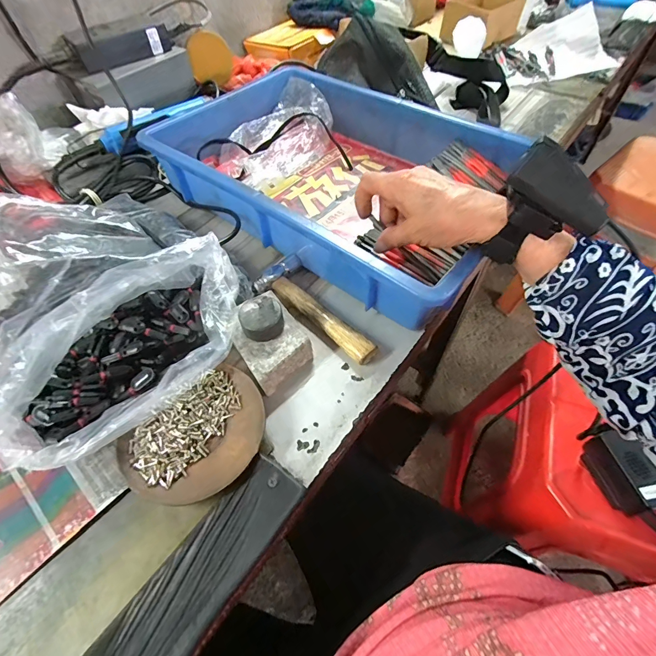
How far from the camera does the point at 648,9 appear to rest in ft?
2.953

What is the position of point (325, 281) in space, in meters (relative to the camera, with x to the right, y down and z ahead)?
(-0.003, -0.052, 0.397)

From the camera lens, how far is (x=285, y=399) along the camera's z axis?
322mm

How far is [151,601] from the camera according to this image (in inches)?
9.04

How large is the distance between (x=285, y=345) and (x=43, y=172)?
44.8 centimetres

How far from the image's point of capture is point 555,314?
28.5 centimetres

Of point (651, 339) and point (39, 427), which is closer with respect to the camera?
point (651, 339)

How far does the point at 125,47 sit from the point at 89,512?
1.928 ft

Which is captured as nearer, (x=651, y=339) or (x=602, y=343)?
(x=651, y=339)

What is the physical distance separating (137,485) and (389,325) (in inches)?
10.12

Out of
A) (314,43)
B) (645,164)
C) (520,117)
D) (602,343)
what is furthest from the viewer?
(645,164)

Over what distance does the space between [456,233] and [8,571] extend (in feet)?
1.341

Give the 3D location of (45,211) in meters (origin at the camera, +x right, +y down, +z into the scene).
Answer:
(-0.269, -0.111, 0.342)

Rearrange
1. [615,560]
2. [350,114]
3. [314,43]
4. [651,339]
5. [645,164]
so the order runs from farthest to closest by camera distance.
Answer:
[645,164] > [314,43] > [350,114] > [615,560] > [651,339]

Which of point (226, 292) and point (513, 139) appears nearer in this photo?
point (226, 292)

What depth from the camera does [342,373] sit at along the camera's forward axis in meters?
0.335

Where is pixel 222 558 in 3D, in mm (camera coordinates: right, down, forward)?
(-72, 157, 244)

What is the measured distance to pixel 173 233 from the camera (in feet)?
1.327

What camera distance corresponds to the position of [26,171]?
1.544 feet

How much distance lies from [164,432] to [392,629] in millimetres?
250

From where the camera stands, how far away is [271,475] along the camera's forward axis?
0.273 meters

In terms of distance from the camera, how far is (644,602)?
18.6 cm

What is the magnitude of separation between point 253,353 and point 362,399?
10.5cm
